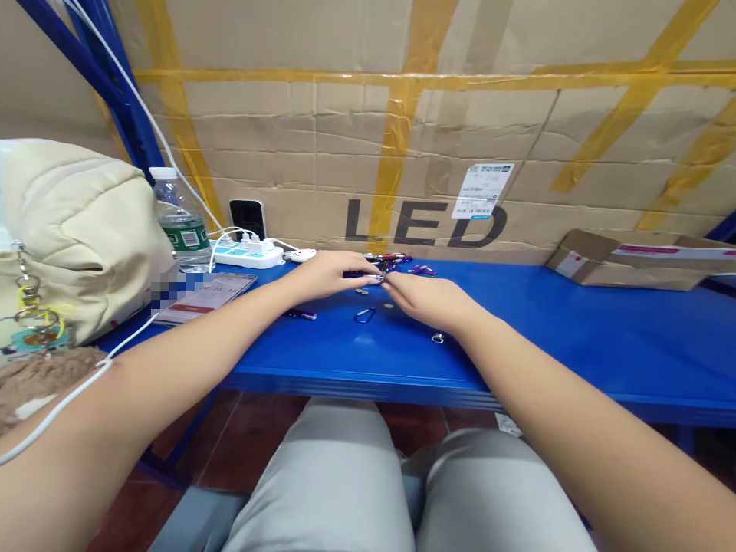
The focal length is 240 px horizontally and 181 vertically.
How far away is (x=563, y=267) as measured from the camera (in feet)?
1.903

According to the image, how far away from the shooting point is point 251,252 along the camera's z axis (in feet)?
1.489

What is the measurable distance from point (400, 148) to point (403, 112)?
0.063 metres

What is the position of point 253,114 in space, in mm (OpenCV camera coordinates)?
(-189, -357, 380)

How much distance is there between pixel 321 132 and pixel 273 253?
0.978ft

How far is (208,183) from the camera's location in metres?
0.449

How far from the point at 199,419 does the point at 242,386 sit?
2.604 feet

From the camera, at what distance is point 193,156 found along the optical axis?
41.5cm

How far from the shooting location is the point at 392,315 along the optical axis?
1.174 feet

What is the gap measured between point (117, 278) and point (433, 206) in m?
0.524

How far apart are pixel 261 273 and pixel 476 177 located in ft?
1.549

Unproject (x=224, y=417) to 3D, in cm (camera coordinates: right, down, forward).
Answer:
(-52.8, 69.5, 82.1)

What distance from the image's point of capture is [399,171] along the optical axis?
0.465 metres

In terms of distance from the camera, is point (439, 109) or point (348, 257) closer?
point (348, 257)

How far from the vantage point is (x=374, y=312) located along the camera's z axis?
0.352 meters

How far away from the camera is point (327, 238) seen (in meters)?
0.554

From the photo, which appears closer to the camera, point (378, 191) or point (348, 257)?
point (348, 257)

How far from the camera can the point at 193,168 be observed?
16.79 inches

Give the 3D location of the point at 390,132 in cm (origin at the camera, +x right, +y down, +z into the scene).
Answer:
(3.7, -32.0, 42.0)

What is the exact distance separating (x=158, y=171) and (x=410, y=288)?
0.416m
